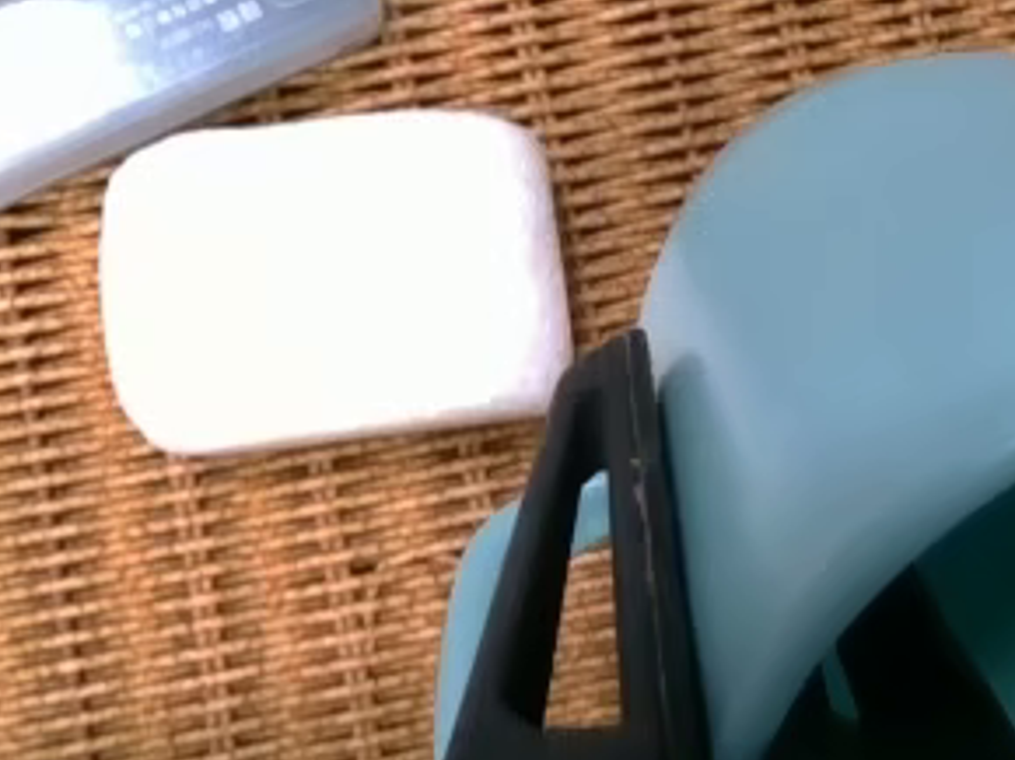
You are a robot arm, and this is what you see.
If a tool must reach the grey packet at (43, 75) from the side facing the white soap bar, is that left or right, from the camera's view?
right
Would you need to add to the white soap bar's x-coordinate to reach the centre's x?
yes
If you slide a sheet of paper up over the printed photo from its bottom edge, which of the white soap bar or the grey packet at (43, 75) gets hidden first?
the white soap bar
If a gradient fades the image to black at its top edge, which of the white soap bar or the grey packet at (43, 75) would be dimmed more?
the grey packet
